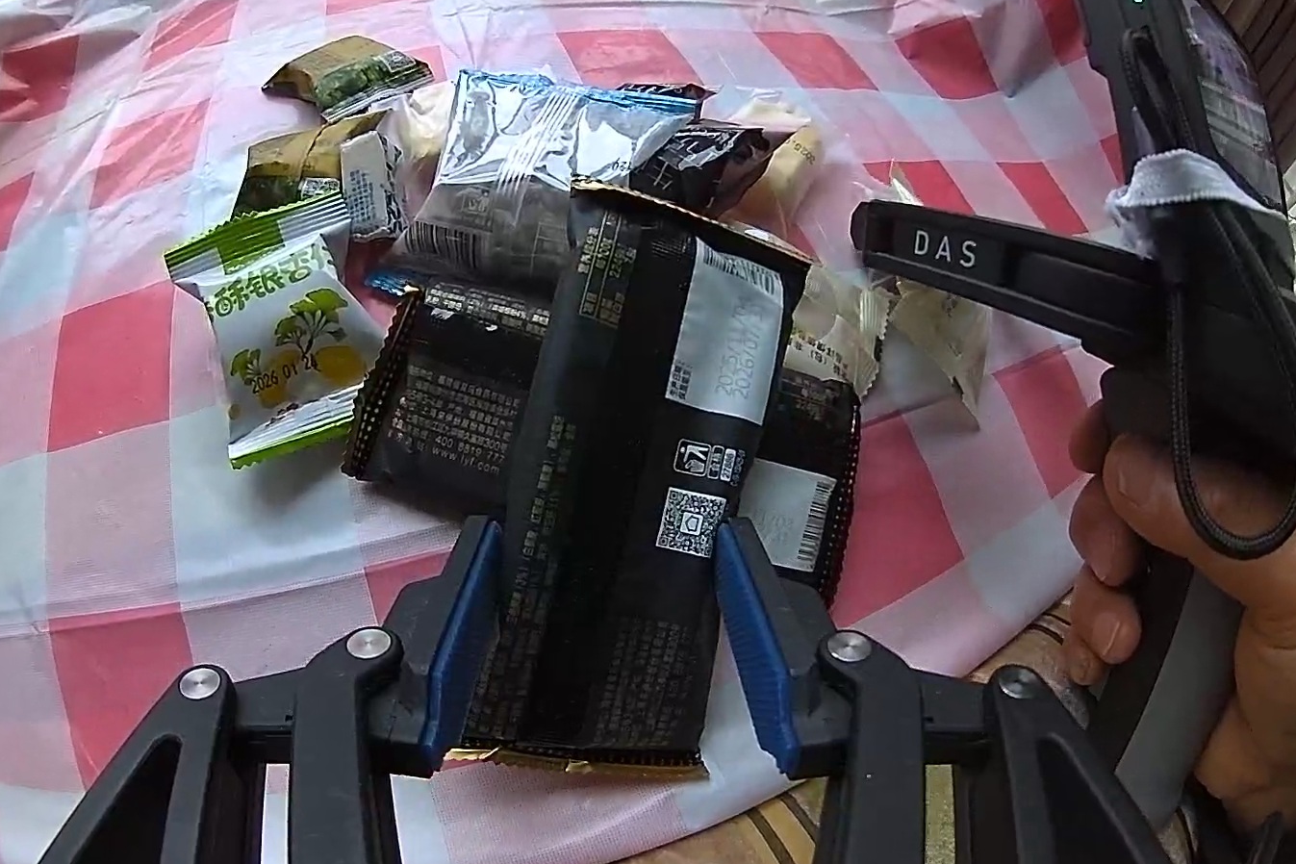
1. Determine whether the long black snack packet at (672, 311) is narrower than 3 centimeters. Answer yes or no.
no
